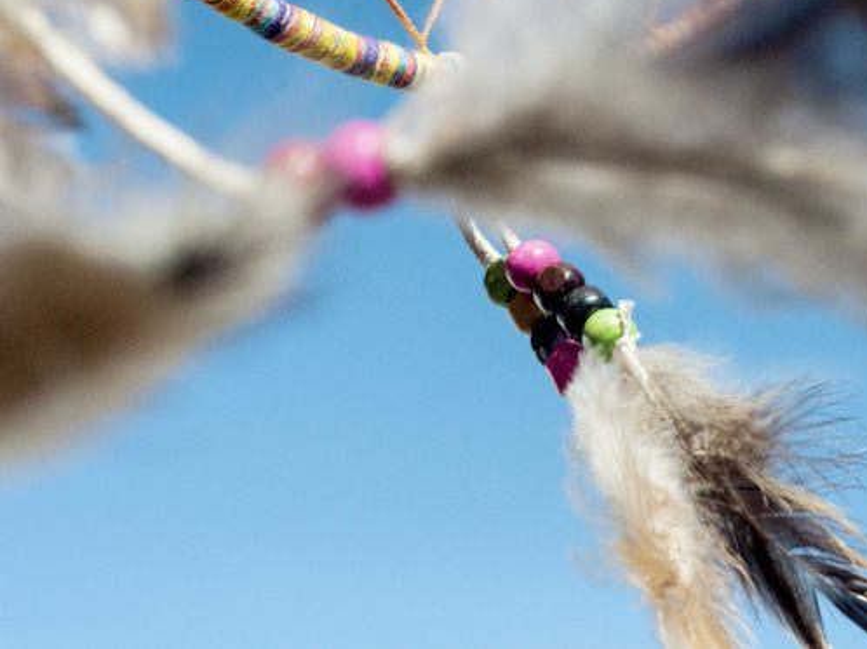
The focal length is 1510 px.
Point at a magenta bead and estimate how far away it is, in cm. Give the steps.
Location: (359, 164)
Opposite edges: (349, 122), (371, 207)
Size in the image = sqrt((371 - 349)^2 + (207 - 122)^2) = 88 px
Real size: about 1.0 cm
Depth = focal length * real size / size in the image = 1510 * 1.0 / 88 = 17.2 cm
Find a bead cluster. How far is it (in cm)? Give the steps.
Location: (554, 308)
Opposite edges: (505, 256), (606, 361)
Size in the image = sqrt((606 - 505)^2 + (361 - 256)^2) = 146 px
Real size: about 2.4 cm
Depth = focal length * real size / size in the image = 1510 * 2.4 / 146 = 24.8 cm
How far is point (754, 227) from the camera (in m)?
0.17
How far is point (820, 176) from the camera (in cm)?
17.1
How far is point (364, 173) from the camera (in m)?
0.18
